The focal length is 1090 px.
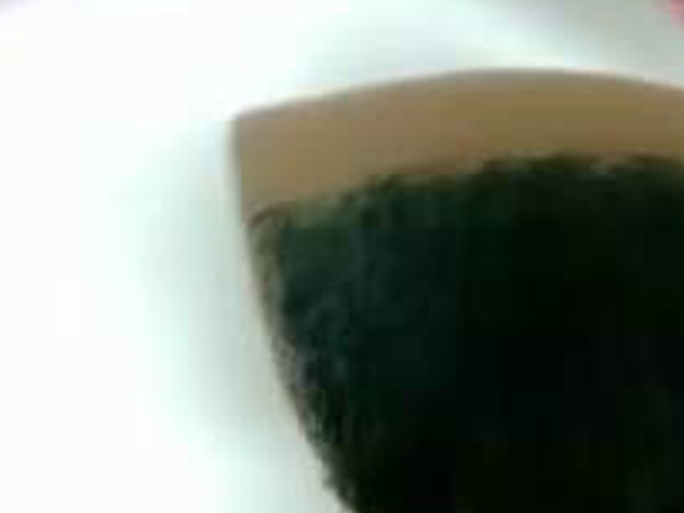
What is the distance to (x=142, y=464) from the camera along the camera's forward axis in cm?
15.6

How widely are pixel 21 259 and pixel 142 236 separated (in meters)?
0.01

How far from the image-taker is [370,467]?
0.08 metres

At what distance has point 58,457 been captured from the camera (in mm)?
152

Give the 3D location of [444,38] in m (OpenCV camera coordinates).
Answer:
(0.017, -0.037, 0.181)

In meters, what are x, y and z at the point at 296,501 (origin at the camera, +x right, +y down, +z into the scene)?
(-0.006, 0.035, 0.164)

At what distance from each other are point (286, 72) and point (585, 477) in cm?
10.4

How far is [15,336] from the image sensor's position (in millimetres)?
150

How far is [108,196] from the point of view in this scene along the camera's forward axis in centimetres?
15.5

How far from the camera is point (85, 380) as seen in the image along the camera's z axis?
0.502ft

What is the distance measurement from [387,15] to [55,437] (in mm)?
80

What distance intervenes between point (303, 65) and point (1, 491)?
0.07 meters

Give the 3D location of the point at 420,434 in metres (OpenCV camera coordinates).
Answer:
(0.006, 0.012, 0.077)

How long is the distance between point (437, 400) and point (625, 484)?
15 mm

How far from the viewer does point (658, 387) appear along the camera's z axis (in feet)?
0.25

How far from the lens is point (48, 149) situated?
15.3 cm

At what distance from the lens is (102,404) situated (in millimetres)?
154
